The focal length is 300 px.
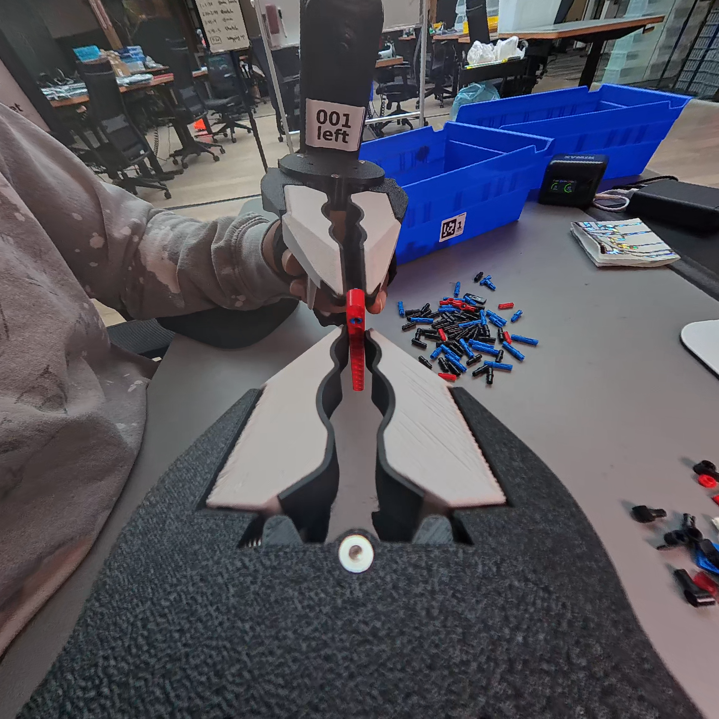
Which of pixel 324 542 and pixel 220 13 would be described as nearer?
pixel 324 542

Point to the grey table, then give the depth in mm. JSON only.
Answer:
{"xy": [583, 389], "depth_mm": 248}

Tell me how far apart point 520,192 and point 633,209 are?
0.551 ft

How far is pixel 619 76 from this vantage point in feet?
13.585

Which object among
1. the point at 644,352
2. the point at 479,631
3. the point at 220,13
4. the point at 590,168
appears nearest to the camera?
the point at 479,631

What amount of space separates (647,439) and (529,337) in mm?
115

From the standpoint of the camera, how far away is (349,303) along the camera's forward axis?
0.402 feet

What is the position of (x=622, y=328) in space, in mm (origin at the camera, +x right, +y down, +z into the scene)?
(252, -29, 288)

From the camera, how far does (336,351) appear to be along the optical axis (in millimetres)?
116

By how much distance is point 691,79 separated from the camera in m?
3.473

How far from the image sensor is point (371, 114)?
3667 mm

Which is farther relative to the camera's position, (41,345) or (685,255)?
(685,255)

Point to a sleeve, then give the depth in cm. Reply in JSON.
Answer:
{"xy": [117, 241], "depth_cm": 31.2}

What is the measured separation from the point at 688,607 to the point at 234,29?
2.645 m

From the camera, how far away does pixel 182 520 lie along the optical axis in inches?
2.37

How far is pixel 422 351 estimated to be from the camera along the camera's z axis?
301mm

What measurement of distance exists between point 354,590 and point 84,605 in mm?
247

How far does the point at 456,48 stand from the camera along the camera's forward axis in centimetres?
406.2

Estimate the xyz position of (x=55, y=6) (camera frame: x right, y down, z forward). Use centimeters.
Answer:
(-467.1, -543.8, 464.2)
